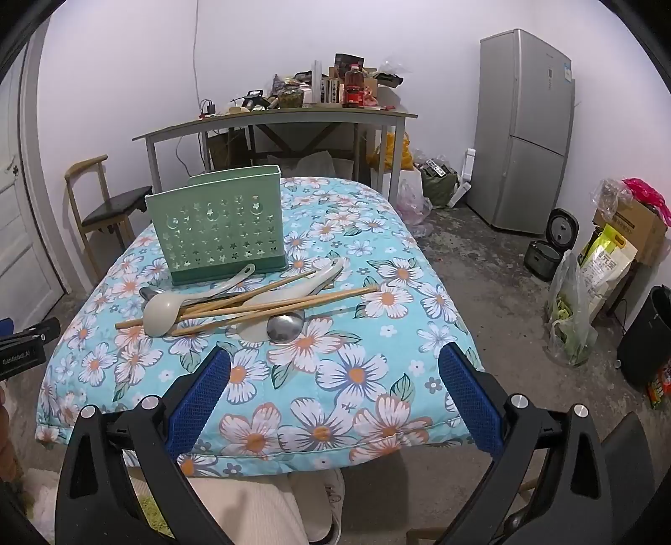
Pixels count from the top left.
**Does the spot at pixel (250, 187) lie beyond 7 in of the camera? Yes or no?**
Yes.

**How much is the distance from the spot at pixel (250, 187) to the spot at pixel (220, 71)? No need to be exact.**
Approximately 232 cm.

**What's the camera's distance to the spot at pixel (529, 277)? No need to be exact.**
Approximately 122 cm.

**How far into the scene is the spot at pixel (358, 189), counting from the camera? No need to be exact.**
Approximately 66 cm.

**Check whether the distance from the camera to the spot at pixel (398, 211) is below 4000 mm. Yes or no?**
Yes.

